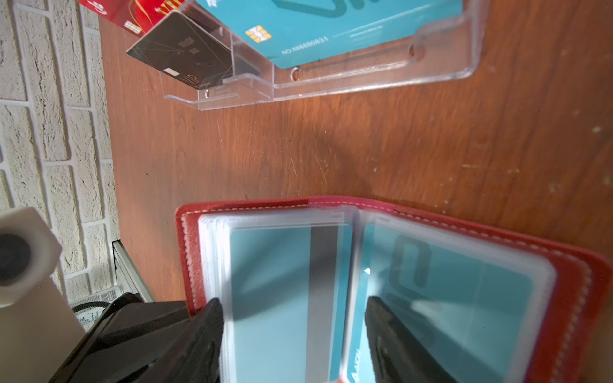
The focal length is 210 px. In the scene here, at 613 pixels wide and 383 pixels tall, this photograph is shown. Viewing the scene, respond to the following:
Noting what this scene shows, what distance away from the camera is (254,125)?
0.15 metres

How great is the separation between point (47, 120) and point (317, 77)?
2.097 ft

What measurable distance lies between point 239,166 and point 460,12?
146 mm

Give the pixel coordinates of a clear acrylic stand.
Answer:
(365,79)

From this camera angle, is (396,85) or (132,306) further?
(132,306)

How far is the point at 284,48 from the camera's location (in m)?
0.11

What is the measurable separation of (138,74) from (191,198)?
0.671 ft

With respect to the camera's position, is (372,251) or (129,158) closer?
(372,251)

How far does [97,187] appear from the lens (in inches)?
21.36

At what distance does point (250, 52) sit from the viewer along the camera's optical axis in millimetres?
118

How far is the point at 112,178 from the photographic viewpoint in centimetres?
56.0

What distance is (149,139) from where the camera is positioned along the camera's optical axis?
12.01 inches

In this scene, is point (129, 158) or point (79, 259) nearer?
point (129, 158)

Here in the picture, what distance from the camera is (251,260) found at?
0.311 feet

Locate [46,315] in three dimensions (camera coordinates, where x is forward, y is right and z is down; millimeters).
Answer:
(106, -122, 60)

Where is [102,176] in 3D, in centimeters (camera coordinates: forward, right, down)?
(54.5, -48.4, -2.5)

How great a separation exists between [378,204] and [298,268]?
0.05 meters

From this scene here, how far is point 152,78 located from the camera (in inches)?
10.60
